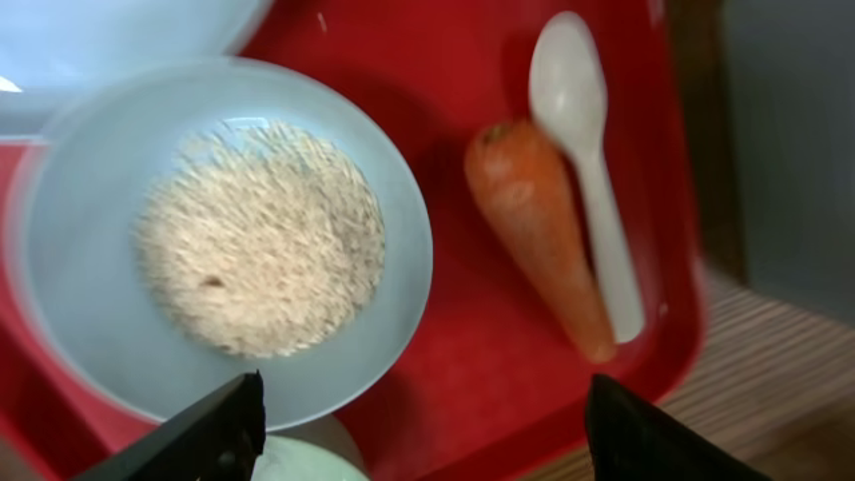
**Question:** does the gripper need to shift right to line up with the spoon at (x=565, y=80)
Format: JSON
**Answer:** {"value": true}

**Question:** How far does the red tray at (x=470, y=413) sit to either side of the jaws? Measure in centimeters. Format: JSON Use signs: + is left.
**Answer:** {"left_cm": -2.3}

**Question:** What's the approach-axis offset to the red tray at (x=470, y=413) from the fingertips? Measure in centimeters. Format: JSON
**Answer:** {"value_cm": 9.3}

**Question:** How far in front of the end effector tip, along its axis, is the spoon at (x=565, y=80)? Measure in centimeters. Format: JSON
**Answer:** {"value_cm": 11.7}

